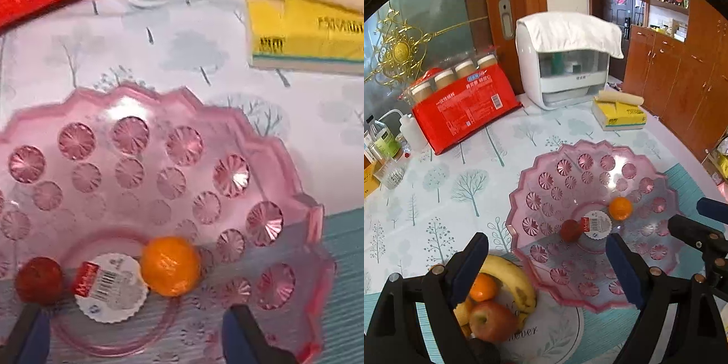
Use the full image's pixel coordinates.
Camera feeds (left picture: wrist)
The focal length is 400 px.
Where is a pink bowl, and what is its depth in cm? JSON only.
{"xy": [2, 177], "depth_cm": 29.8}
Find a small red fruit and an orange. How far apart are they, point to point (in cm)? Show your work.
Small red fruit: pixel (39, 279), depth: about 26.8 cm
Orange: pixel (170, 265), depth: about 25.0 cm
Gap in the image plane: about 8.9 cm
Depth gap = 26.8 - 25.0 = 1.8 cm
Distance = sqrt(gap in the image plane^2 + depth gap^2) = sqrt(8.9^2 + 1.8^2) = 9.1 cm
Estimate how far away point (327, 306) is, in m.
0.253
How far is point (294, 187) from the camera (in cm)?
23.3
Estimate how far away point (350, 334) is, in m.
0.240
